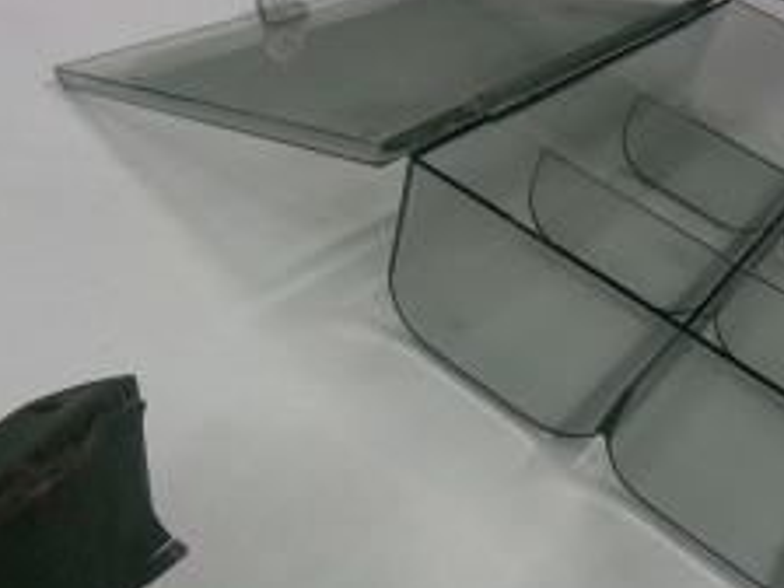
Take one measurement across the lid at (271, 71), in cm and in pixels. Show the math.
True size ≈ 15.6 cm
Edges: (65, 81), (610, 57)
Apparent size = √((610 − 65)² + (81 − 57)²) = 546 px
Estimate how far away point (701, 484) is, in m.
0.151
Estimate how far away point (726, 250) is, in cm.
23.6
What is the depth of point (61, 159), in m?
0.198
